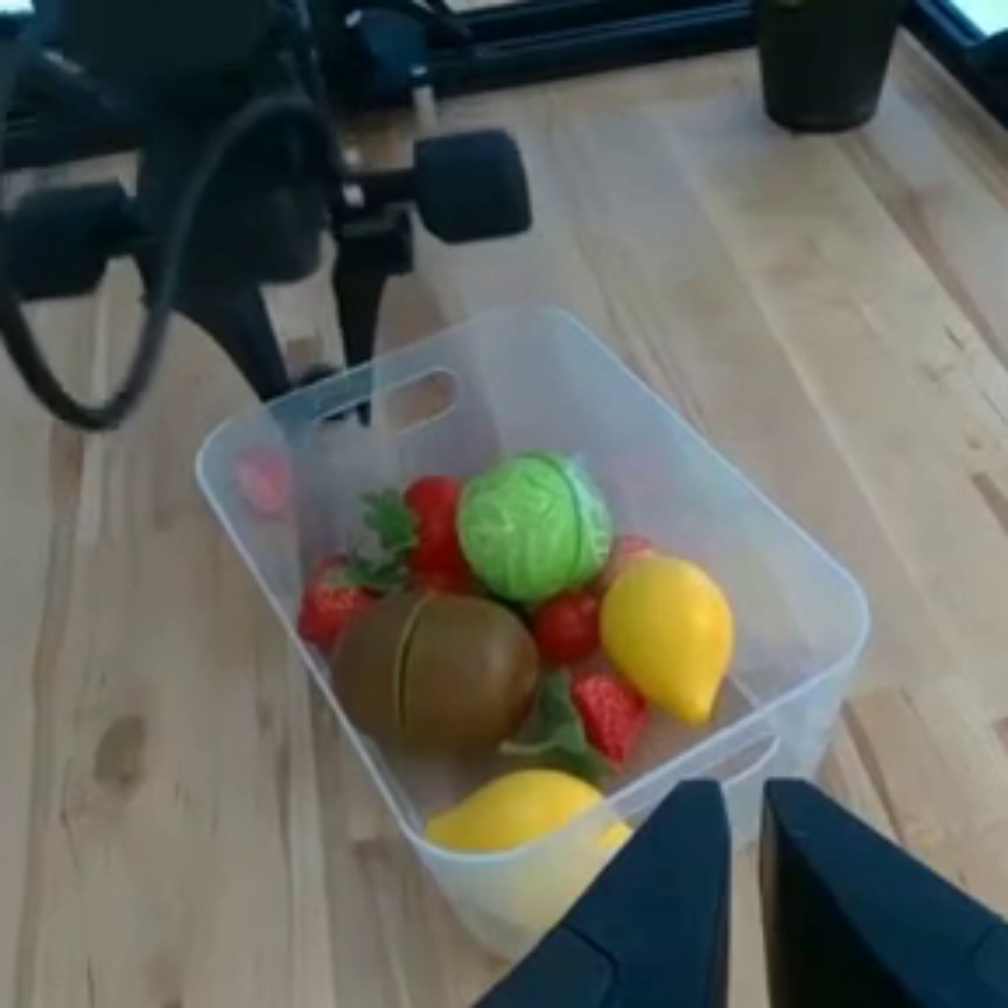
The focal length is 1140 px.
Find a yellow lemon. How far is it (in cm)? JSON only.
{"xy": [666, 631], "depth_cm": 32.9}
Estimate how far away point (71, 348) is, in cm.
54.5
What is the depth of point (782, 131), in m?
0.65
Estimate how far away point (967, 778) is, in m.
0.37
